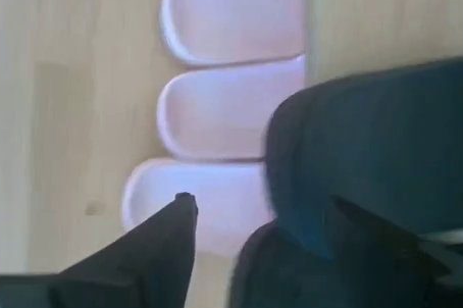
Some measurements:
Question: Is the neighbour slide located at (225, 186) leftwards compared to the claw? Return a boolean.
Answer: true

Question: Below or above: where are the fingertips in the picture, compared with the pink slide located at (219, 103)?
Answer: below

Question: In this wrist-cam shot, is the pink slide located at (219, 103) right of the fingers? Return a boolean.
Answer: false

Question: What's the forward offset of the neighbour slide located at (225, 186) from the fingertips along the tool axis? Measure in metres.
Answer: 0.181

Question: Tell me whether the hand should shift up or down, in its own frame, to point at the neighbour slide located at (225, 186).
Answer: down

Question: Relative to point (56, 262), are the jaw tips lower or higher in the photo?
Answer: higher

